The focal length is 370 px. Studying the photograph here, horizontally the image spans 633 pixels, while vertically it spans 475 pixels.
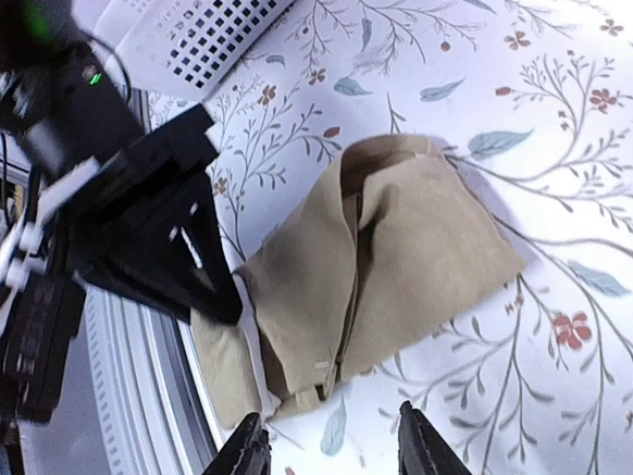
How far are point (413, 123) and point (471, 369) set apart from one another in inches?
4.82

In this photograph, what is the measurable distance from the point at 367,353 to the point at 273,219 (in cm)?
10.0

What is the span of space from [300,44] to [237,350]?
0.226m

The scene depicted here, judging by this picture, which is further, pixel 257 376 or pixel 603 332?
pixel 257 376

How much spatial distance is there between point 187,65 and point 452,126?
217mm

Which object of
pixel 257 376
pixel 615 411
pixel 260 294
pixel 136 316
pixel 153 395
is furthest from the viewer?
pixel 136 316

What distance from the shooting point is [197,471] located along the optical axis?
7.99 inches

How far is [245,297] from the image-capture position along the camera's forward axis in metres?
0.196

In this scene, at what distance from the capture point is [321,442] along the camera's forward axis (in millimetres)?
158

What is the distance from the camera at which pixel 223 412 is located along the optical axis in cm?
16.8

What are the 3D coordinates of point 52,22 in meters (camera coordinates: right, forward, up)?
(-0.093, 0.092, 0.075)

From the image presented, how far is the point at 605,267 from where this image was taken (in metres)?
0.111

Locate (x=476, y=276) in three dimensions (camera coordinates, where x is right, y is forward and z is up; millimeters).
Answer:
(62, 135, -15)

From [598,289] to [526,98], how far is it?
3.69 inches

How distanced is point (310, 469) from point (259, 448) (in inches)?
3.60

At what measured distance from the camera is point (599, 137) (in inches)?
4.83

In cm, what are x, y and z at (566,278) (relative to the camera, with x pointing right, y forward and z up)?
(9.6, 12.0, -1.6)

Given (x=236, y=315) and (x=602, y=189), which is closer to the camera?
(x=602, y=189)

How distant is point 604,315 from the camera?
0.350 feet

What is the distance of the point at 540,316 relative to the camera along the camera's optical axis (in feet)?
0.399

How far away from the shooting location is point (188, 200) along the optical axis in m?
0.167

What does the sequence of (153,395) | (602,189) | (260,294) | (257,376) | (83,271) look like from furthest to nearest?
(153,395) → (260,294) → (257,376) → (83,271) → (602,189)
